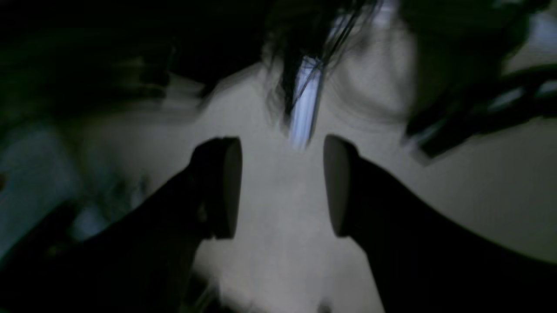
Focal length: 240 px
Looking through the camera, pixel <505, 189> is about 26 centimeters away.
